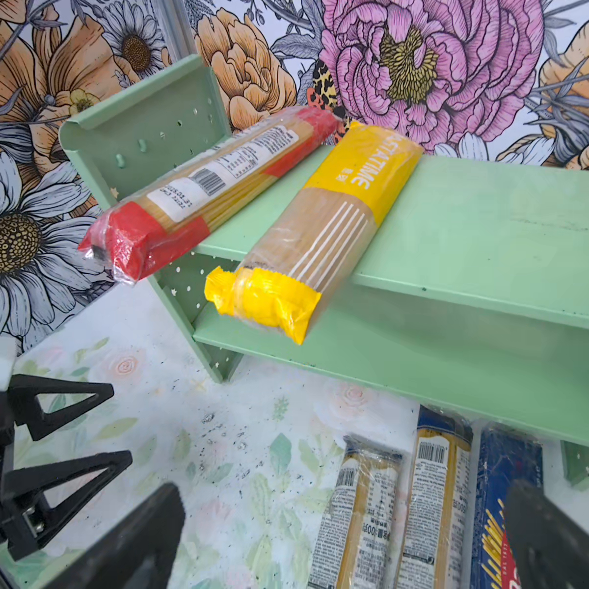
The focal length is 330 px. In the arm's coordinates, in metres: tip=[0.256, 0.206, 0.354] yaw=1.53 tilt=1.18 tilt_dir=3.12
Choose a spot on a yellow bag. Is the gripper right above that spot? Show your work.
Yellow bag: pixel (330, 219)
Spot straight below the gripper: (354, 586)
Offset right in the image ≈ -0.010 m
Offset up in the image ≈ 0.185 m
Image right, in the arm's axes = (cos(yaw), sin(yaw)) = (cos(1.53), sin(1.53)) = (0.041, 0.999)
Image up, in the arm's axes = (-sin(yaw), cos(yaw)) = (-0.999, 0.041)
Move = offset right × image right + offset up × image up = -0.010 × (0.041, 0.999) + 0.185 × (-0.999, 0.041) = (-0.185, -0.002) m
Target = tip + move = (0.256, 0.206) + (-0.185, -0.002) = (0.071, 0.204) m
Distance to move = √((-0.185)² + (-0.002)²) = 0.185 m
Lined up (within 0.02 m)? 0.185 ≥ 0.02, so no
